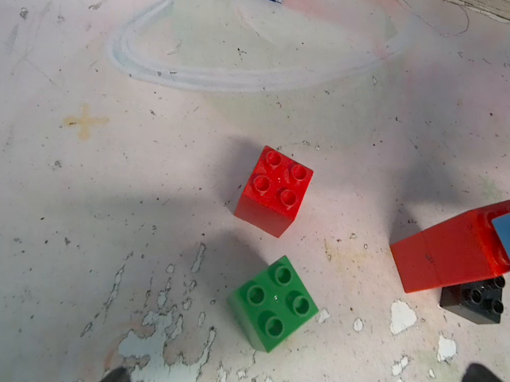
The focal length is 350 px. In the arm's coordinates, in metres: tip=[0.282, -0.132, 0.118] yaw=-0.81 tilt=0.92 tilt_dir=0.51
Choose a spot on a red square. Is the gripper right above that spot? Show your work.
Red square: at (272, 196)
Going straight down, the gripper lands at: (236, 353)
Error right in the picture: about 0.009 m
Error up in the picture: about 0.074 m
Picture right, in the arm's axes = (cos(yaw), sin(yaw)) = (cos(-0.81), sin(-0.81)) = (0.689, -0.724)
Picture up, in the arm's axes = (-sin(yaw), cos(yaw)) = (0.724, 0.689)
Move = error right * picture right + error up * picture up = 0.009 * (0.689, -0.724) + 0.074 * (0.724, 0.689) = (0.060, 0.044) m
Target = tip + move = (0.282, -0.132) + (0.060, 0.044) = (0.342, -0.088) m
Distance to move = sqrt(0.060^2 + 0.044^2) = 0.074 m
Lined up (within 0.02 m)? 0.074 >= 0.02, so no
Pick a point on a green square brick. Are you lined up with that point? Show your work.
Green square brick: at (272, 303)
Going straight down, the gripper lands at: (236, 353)
Error right in the picture: about 0.010 m
Error up in the picture: about 0.022 m
Picture right, in the arm's axes = (cos(yaw), sin(yaw)) = (cos(-0.81), sin(-0.81)) = (0.689, -0.724)
Picture up, in the arm's axes = (-sin(yaw), cos(yaw)) = (0.724, 0.689)
Move = error right * picture right + error up * picture up = 0.010 * (0.689, -0.724) + 0.022 * (0.724, 0.689) = (0.023, 0.008) m
Target = tip + move = (0.282, -0.132) + (0.023, 0.008) = (0.305, -0.124) m
Distance to move = sqrt(0.023^2 + 0.008^2) = 0.024 m
Lined up (within 0.02 m)? 0.024 >= 0.02, so no
